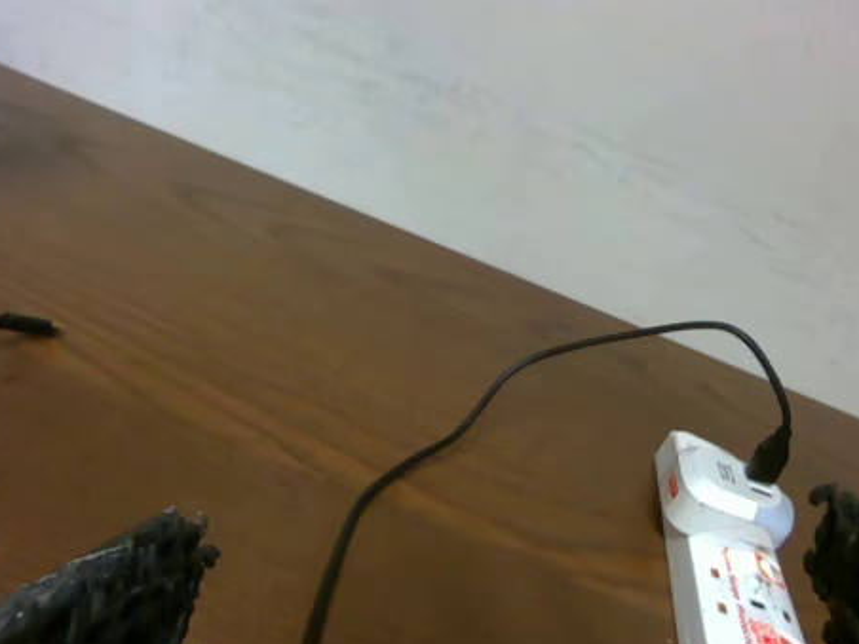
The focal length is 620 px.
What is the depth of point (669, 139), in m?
0.54
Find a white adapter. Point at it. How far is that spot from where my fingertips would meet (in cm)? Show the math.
Where the fingertips would meet: at (489, 565), depth: about 9.5 cm
White adapter: at (726, 513), depth: about 33.6 cm
Ahead = object depth - fingertip depth = 33.6 - 9.5 = 24.1 cm
Right of the fingertips: about 12.9 cm
Down from the fingertips: about 6.1 cm
Total distance = sqrt(ahead^2 + right^2 + down^2) = sqrt(24.1^2 + 12.9^2 + 6.1^2) = 28.0 cm
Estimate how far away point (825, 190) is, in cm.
54.2
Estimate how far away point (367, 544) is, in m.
0.29
